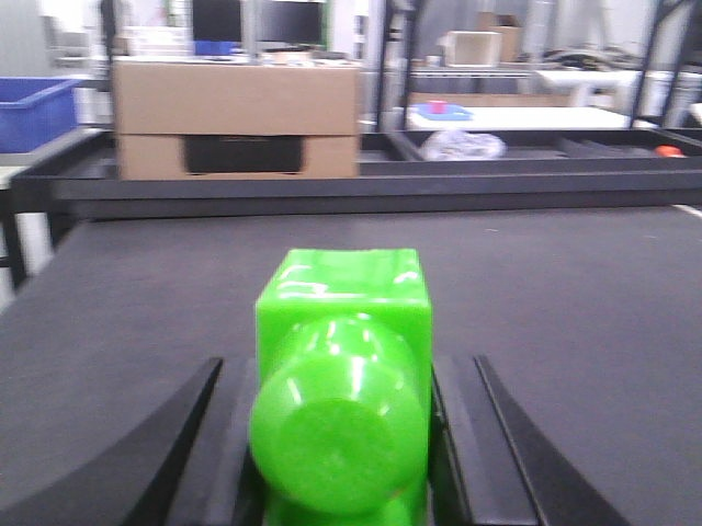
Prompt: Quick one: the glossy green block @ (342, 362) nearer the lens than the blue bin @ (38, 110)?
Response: yes

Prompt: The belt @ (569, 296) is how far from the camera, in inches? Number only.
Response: 31.3

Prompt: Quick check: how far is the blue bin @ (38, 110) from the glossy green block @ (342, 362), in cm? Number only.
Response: 168.2

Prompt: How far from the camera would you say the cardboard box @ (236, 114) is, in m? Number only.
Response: 1.003

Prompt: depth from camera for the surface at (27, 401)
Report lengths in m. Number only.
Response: 0.563

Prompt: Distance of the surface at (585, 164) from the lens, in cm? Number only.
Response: 137.9

